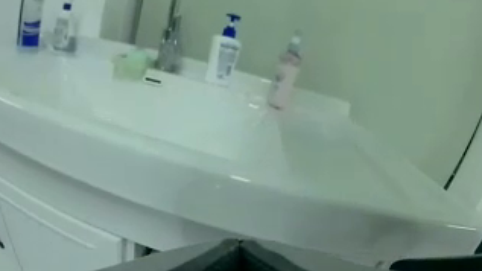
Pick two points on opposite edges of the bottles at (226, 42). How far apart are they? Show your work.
True size: about 15.4 cm
Edge pixels: (220, 79), (231, 14)
Apparent size = sqrt((231 - 220)^2 + (79 - 14)^2) = 66 px
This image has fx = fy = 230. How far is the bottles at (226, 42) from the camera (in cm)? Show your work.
Distance = focal length * true size / apparent size = 230 * 15.4 / 66 = 53.7 cm
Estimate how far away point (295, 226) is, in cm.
15.8
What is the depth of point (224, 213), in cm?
16.0
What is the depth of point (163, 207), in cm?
16.4
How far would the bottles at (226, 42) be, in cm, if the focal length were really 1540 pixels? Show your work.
Distance = focal length * true size / apparent size = 1540 * 15.4 / 66 = 359.3 cm
